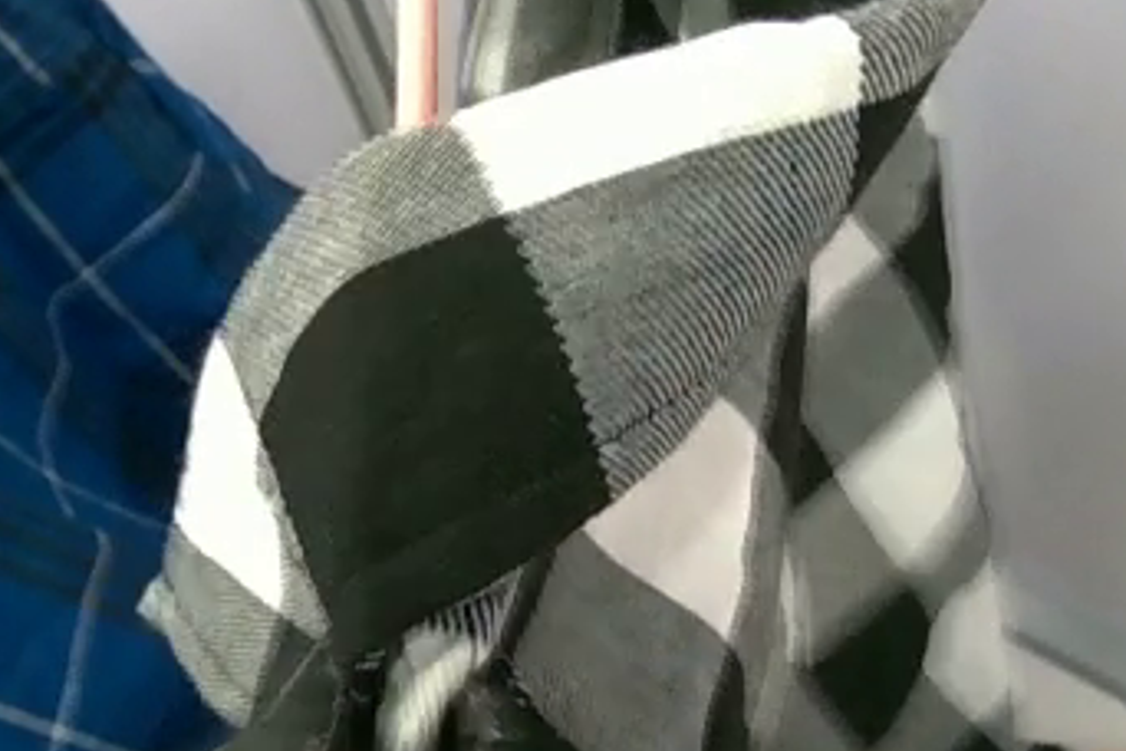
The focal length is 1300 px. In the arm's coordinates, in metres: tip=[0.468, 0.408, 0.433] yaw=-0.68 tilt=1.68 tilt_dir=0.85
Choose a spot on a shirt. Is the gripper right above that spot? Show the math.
Shirt: pixel (581, 393)
Spot straight below the gripper: (405, 637)
Gap right in the image ≈ 0.028 m
Gap up in the image ≈ 0.001 m
Image right, in the arm's axes = (cos(yaw), sin(yaw)) = (cos(-0.68), sin(-0.68)) = (0.778, -0.629)
Image up, in the arm's axes = (-sin(yaw), cos(yaw)) = (0.629, 0.778)
Move = gap right * image right + gap up * image up = 0.028 * (0.778, -0.629) + 0.001 * (0.629, 0.778) = (0.022, -0.017) m
Target = tip + move = (0.468, 0.408) + (0.022, -0.017) = (0.490, 0.391) m
Length of the move = sqrt(0.022^2 + (-0.017)^2) = 0.028 m
Lined up (within 0.02 m)? 0.028 >= 0.02, so no
